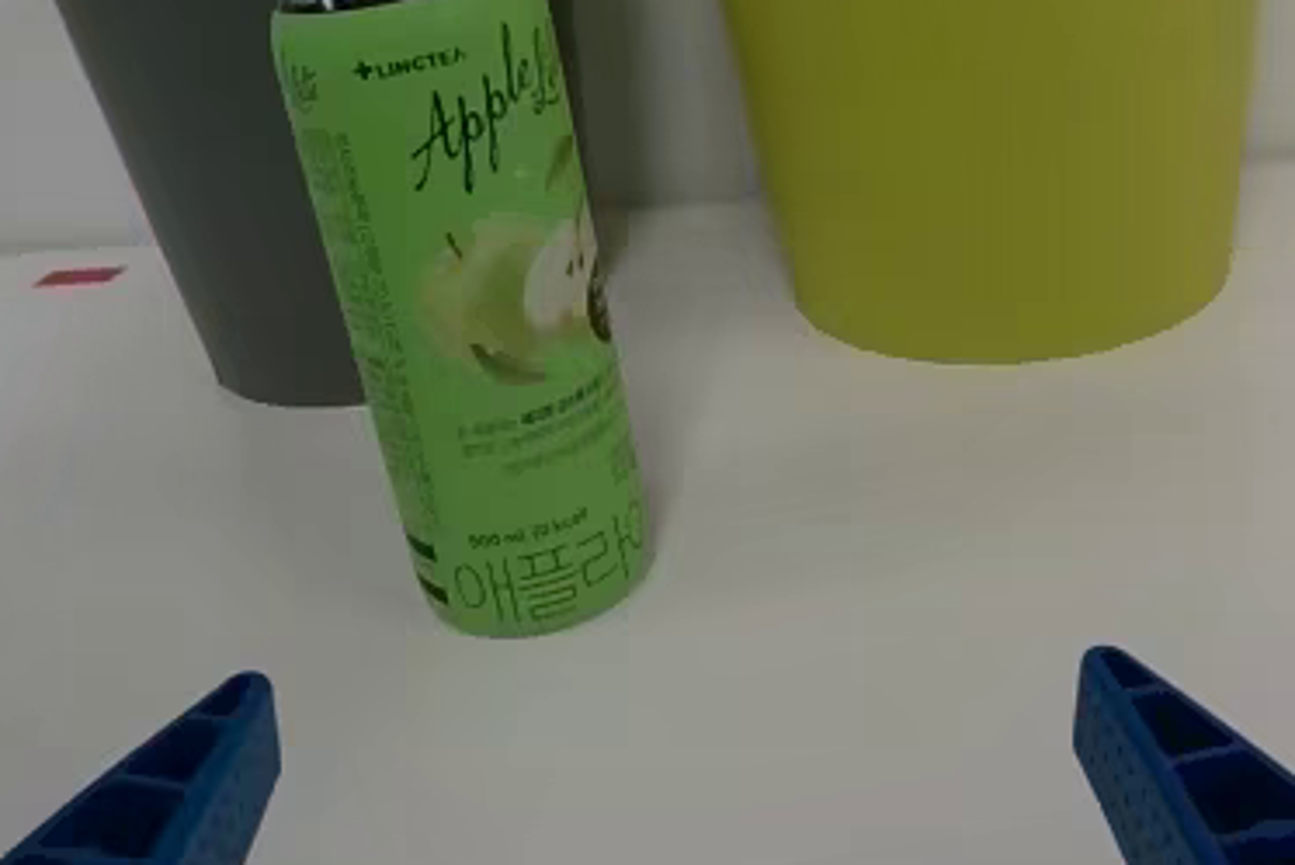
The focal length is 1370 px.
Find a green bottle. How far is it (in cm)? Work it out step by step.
Pixel: (425, 99)
Opposite edges: (321, 229), (577, 165)
Span in the image = √((577 − 321)² + (229 − 165)²) = 264 px
Real span ≈ 6.0 cm
Depth = focal length × real span / span in the image = 1370 × 6.0 / 264 = 31.1 cm
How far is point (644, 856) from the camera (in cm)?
27.5
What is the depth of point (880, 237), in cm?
43.9
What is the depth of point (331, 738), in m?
0.322
